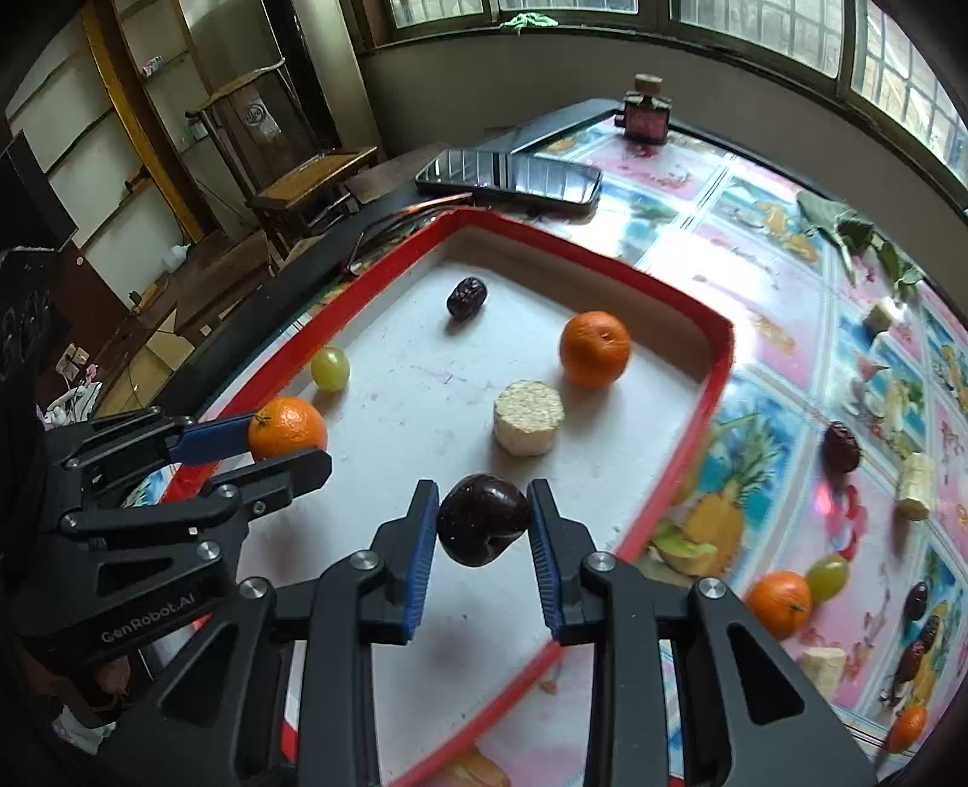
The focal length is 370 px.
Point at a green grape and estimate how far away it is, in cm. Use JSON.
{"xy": [331, 364], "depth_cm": 19.4}
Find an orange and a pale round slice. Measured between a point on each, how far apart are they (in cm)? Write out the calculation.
Orange: pixel (596, 345), depth ≈ 15.9 cm
Pale round slice: pixel (529, 413), depth ≈ 15.7 cm
Gap across the image ≈ 4.3 cm
Depth gap = 15.9 - 15.7 = 0.2 cm
Total distance = sqrt(gap across the image^2 + depth gap^2) = sqrt(4.3^2 + 0.2^2) = 4.3 cm
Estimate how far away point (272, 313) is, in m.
0.249
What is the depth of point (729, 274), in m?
0.216
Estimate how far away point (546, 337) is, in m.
0.203
